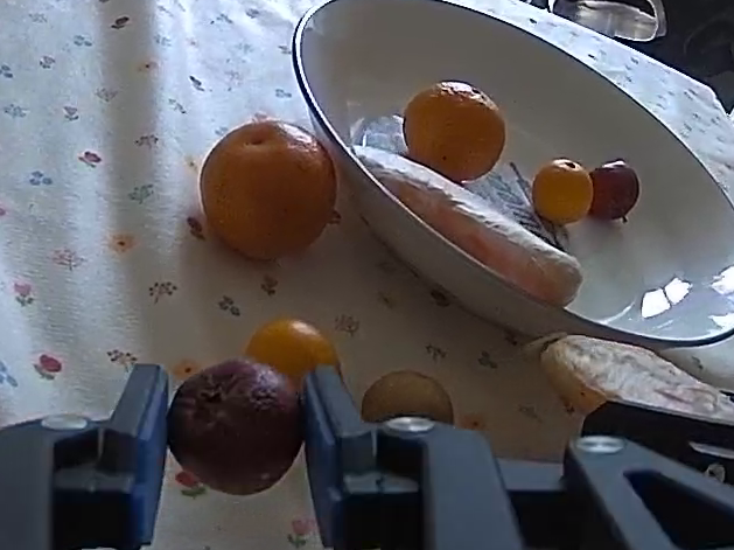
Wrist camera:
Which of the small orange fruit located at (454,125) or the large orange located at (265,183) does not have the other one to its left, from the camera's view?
the large orange

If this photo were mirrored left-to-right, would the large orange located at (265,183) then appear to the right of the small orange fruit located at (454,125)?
yes

